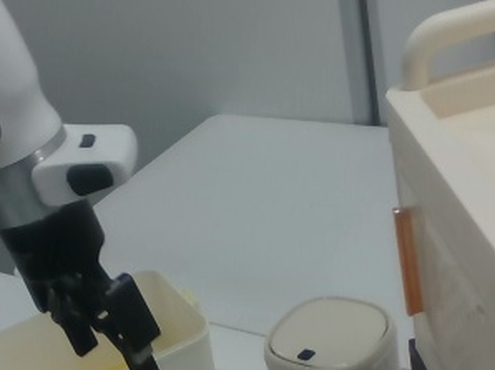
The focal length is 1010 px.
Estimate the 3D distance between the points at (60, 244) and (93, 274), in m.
0.038
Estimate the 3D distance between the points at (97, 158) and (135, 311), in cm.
12.3
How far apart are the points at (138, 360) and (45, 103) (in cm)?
21.2
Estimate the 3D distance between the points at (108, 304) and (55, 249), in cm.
5.7
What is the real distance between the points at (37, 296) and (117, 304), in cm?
13.6
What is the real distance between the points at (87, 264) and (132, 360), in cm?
8.9
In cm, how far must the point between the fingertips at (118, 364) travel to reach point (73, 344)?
4.8
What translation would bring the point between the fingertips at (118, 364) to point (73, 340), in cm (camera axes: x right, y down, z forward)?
-4.0, -1.9, 1.9
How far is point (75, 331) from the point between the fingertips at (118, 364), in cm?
5.1
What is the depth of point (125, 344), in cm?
78.8
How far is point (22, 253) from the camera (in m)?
0.760
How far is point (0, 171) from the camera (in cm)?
71.1
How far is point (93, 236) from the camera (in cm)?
77.3
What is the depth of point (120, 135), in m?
0.741
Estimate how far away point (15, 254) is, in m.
0.767
